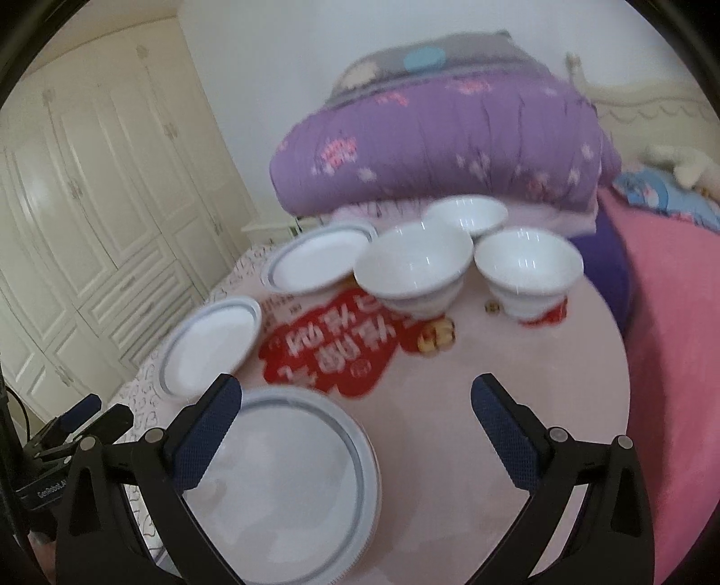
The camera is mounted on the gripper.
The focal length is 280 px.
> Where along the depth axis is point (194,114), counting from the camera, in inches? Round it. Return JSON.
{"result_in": 56}
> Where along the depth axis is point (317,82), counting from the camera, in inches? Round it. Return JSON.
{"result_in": 44}
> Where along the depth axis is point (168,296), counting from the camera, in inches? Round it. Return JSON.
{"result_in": 59}
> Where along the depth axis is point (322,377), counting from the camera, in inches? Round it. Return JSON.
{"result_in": 11}
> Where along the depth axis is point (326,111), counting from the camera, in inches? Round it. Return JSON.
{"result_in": 29}
